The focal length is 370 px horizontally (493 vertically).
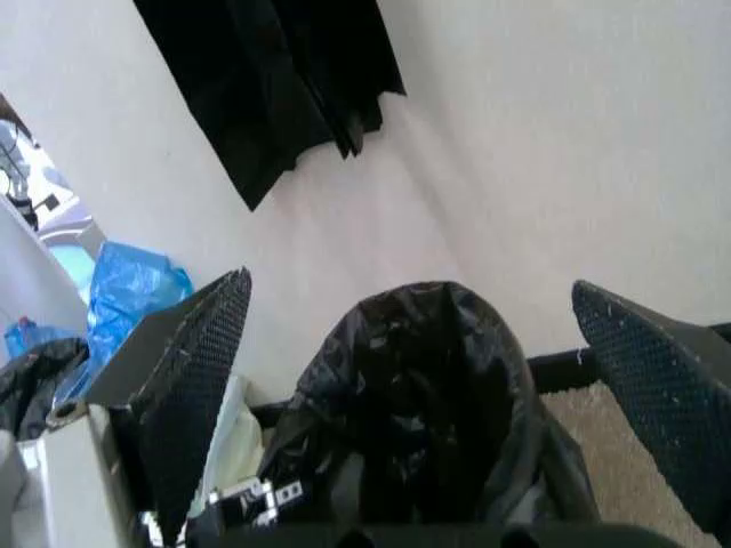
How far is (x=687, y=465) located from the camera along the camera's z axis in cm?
7.7

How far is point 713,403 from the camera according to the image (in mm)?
71

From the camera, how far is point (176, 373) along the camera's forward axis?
78 millimetres

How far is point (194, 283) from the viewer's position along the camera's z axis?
728 millimetres

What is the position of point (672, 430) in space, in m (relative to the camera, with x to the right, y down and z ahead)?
(0.069, 0.026, 0.081)

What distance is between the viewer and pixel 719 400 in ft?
0.230

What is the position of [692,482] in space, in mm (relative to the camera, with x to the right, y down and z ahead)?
(69, 32, 76)

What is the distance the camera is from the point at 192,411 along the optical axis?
0.085 m

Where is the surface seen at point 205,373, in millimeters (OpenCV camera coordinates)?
(-38, 18, 90)

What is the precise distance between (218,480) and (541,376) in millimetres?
573

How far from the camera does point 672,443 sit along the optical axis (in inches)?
3.19

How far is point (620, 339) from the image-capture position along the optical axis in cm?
9.6

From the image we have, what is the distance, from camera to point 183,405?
0.081 metres
